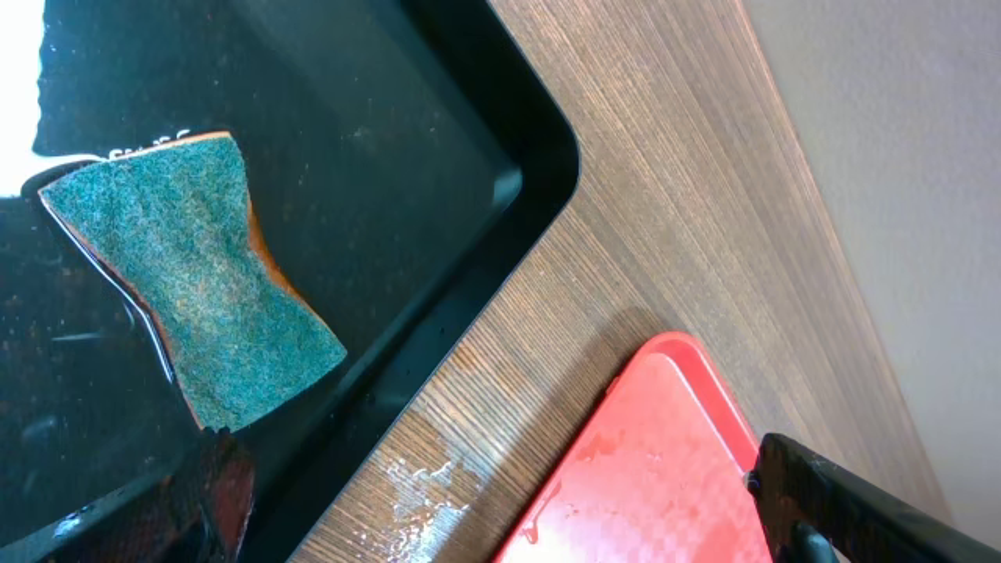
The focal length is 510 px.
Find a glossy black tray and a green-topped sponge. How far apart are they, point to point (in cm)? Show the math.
Glossy black tray: pixel (380, 100), depth ≈ 21.6 cm
Green-topped sponge: pixel (154, 210), depth ≈ 14.7 cm
Offset in the image plane ≈ 7.5 cm
Depth offset = 21.6 − 14.7 = 6.9 cm
Total distance = √(offset in the image plane² + depth offset²) = √(7.5² + 6.9²) = 10.2 cm
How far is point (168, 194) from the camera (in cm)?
14.9
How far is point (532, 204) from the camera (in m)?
0.24
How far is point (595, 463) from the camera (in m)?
0.29
